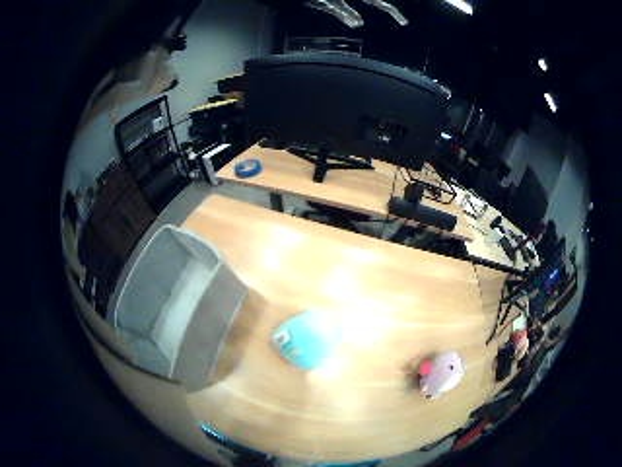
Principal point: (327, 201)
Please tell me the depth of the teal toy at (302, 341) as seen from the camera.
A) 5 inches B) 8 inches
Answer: B
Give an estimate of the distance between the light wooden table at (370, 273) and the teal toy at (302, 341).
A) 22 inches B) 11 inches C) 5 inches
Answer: B
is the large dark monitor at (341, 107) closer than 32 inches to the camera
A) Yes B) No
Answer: A
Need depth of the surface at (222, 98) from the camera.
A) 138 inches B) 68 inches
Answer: B
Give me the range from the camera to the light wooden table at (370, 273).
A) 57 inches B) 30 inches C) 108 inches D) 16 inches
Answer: D
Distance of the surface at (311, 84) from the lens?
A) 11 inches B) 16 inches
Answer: B
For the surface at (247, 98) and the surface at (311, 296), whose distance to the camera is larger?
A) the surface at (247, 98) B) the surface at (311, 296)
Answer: A
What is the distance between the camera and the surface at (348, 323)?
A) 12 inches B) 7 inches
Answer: A
